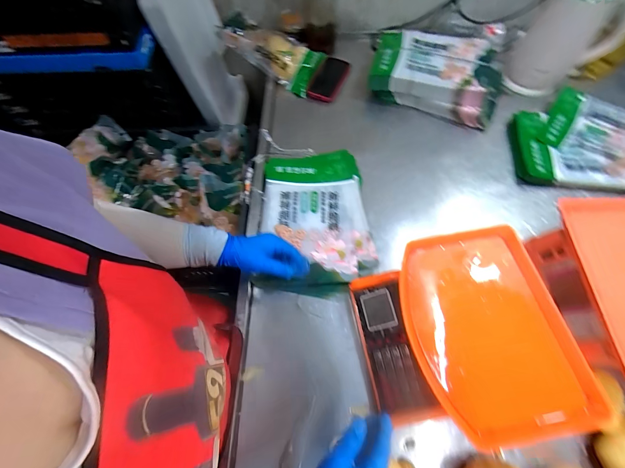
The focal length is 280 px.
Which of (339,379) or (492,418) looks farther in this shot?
(339,379)

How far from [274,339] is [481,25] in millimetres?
1054

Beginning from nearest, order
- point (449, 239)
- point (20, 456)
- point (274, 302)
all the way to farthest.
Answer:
point (20, 456), point (449, 239), point (274, 302)

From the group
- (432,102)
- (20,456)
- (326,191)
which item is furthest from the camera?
(432,102)

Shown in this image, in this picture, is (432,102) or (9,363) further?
(432,102)

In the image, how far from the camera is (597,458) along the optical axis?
430mm

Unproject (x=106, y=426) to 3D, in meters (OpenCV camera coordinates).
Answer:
(-0.125, 0.117, 0.170)

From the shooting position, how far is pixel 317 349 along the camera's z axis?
524mm

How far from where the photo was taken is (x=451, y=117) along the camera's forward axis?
73.1 centimetres

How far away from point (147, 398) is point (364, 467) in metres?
0.257

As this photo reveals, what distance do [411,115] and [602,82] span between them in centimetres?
58.3

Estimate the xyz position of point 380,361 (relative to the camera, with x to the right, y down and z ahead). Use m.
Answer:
(0.112, 0.212, 0.468)

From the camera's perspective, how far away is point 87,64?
628 mm

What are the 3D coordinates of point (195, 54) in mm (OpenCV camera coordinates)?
(-436, -669, 1047)

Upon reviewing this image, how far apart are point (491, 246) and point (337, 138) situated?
0.526 meters

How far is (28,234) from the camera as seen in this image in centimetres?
18.0

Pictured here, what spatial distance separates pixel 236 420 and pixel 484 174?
74.4 centimetres

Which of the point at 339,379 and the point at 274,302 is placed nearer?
the point at 339,379

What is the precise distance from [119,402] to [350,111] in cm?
78.0

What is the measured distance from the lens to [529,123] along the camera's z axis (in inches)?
27.27

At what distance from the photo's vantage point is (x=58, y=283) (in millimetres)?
185

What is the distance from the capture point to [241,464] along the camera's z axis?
438 millimetres

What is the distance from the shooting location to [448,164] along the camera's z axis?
70.5cm
